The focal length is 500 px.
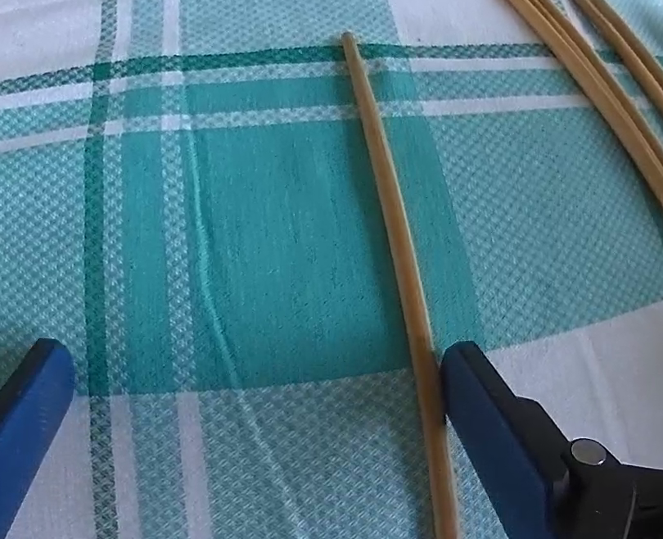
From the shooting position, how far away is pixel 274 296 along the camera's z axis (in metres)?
0.123

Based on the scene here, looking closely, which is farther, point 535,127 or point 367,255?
point 535,127

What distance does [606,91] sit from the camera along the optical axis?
0.155 meters

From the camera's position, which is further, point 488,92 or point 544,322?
point 488,92

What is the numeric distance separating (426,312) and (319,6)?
0.349 feet

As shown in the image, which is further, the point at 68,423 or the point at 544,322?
the point at 544,322

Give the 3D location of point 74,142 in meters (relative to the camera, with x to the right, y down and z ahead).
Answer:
(-0.072, -0.035, 0.126)

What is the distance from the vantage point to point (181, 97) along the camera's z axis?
0.446 feet

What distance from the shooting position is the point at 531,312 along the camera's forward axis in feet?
0.430

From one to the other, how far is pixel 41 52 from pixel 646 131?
213 millimetres

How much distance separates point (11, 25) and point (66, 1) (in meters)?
0.022

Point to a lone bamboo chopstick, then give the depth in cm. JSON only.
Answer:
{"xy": [399, 233], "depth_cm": 13.2}

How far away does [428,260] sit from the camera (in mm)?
131

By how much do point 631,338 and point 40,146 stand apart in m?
0.183

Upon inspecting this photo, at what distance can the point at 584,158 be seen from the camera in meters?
0.150

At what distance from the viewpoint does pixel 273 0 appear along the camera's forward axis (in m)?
0.153

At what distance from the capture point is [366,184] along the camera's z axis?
0.444 feet

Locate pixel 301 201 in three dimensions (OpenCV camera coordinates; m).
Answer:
(-0.008, -0.018, 0.131)
